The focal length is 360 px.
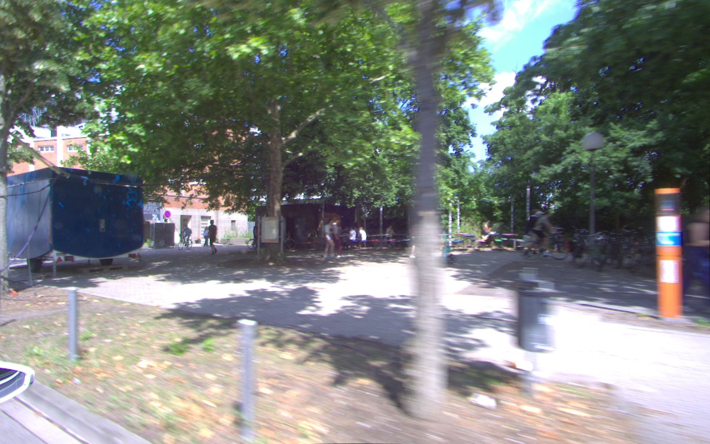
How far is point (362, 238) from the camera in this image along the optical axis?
69.9 feet

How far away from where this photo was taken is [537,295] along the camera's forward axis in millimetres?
7054

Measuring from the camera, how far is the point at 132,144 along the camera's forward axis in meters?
8.57

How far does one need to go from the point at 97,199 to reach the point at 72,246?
149cm

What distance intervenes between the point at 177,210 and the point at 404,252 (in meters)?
22.5

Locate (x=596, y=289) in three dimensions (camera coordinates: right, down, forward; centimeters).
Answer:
(511, 123, 769)

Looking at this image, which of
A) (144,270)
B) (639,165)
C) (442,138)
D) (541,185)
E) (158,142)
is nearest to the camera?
(442,138)

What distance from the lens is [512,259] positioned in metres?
14.2

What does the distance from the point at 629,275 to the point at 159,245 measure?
28.0 metres

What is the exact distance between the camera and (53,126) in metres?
9.37

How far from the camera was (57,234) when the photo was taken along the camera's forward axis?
10197mm

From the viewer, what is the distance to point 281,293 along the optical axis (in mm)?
7420

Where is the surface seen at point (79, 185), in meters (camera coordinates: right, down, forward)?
(-8.09, -1.22, 10.65)

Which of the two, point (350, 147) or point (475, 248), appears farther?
point (475, 248)

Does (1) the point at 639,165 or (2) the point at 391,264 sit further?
(1) the point at 639,165

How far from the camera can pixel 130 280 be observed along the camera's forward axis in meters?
9.39

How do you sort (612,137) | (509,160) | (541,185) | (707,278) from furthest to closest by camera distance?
(509,160), (541,185), (612,137), (707,278)

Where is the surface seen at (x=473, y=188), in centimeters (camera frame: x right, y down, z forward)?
(801, -261, 2462)

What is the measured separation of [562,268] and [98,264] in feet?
53.0

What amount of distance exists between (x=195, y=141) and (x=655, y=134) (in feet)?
65.4

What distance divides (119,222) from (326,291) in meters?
8.09

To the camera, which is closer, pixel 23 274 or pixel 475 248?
pixel 23 274

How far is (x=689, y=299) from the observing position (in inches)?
222
